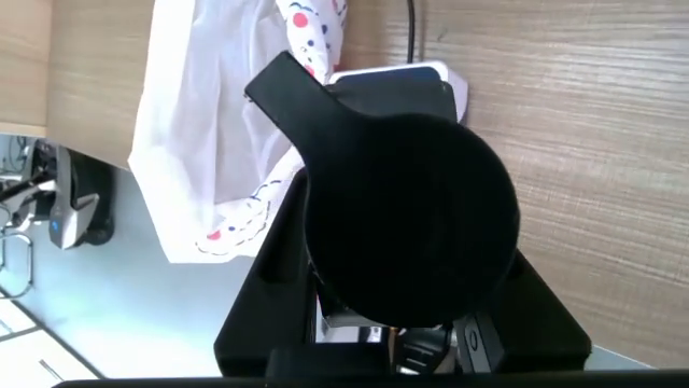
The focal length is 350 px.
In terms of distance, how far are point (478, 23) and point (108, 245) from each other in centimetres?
223.5

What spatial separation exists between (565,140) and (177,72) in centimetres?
38.7

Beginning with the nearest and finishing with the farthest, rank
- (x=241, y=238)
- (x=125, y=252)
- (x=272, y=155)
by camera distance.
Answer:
(x=241, y=238), (x=272, y=155), (x=125, y=252)

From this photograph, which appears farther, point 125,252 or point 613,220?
point 125,252

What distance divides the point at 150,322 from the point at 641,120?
206.8 centimetres

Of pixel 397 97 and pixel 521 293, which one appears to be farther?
pixel 397 97

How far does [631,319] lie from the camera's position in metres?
0.236

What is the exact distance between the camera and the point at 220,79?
41.8 centimetres

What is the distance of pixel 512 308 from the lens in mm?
77

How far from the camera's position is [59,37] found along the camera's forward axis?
0.655 meters

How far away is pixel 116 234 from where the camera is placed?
1.907 metres

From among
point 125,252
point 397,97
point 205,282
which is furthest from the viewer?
point 125,252

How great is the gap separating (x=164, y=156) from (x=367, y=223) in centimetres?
38.0

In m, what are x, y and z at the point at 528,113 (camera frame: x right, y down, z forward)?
(0.141, -0.060, 0.265)

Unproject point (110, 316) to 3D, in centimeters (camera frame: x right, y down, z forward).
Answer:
(-130.4, 69.3, 196.6)

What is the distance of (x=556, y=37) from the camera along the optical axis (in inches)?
10.04

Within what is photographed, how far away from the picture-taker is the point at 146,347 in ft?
5.913

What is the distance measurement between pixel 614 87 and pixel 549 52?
50 mm

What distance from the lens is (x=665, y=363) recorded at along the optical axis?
8.95 inches

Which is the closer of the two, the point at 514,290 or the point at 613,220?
the point at 514,290

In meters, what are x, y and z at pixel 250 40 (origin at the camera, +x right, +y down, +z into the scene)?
(-0.099, -0.165, 0.378)

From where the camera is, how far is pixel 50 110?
0.679 meters
